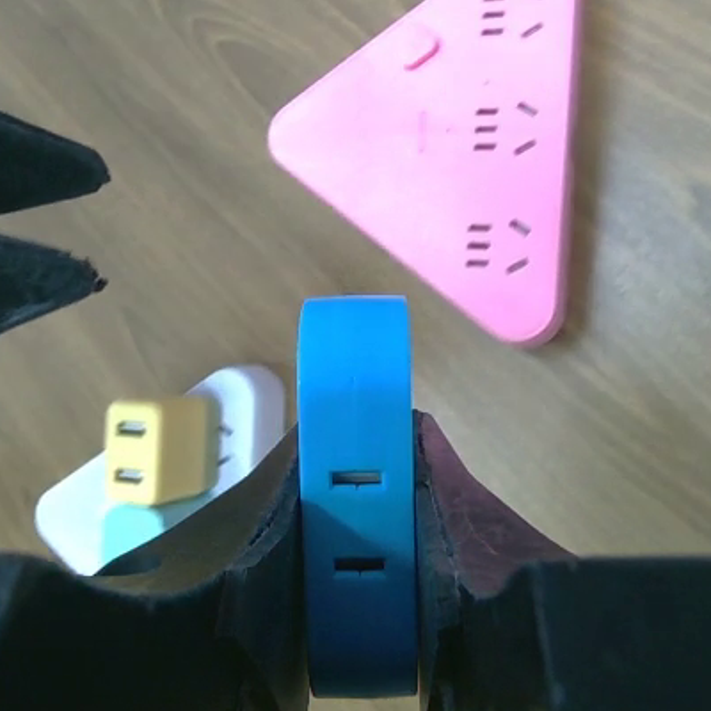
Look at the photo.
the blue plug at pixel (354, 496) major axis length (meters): 0.058
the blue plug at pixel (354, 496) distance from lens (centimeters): 9.9
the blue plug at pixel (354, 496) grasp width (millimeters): 16
